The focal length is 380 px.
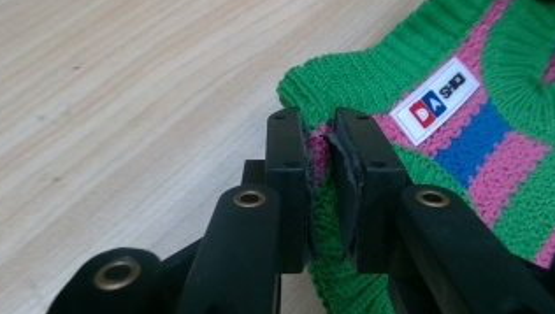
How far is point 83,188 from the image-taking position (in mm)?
147

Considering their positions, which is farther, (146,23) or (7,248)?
(146,23)

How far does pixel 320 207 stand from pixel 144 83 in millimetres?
108

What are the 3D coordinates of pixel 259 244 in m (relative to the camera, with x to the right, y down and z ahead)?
(-0.003, 0.014, 0.063)

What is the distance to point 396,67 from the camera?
0.415ft

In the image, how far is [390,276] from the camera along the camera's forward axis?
8.0cm

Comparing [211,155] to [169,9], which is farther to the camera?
[169,9]

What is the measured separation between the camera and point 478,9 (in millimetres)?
127

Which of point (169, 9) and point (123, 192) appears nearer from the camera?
point (123, 192)

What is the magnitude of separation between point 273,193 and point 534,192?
9.1 centimetres

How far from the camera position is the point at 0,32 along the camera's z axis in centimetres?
18.3

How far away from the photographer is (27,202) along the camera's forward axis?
0.146 meters

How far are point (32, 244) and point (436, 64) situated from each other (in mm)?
156

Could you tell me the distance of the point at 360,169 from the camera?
0.081m

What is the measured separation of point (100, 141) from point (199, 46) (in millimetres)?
60

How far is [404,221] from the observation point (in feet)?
0.228

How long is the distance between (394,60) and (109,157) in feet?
0.373

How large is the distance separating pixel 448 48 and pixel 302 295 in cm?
9.9

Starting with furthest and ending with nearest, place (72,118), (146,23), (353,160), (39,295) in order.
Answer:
(146,23)
(72,118)
(39,295)
(353,160)

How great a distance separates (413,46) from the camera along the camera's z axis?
0.132 m

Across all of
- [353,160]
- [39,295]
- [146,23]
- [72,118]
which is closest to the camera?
[353,160]

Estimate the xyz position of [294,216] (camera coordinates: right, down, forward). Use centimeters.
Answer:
(0.4, 1.3, 8.1)

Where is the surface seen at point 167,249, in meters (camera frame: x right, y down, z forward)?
(-0.038, 0.033, 0.136)
